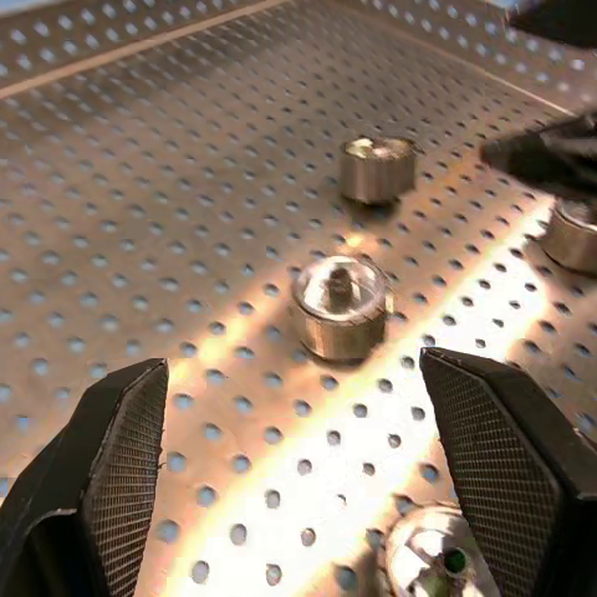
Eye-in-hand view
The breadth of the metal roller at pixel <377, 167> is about 4 centimetres.
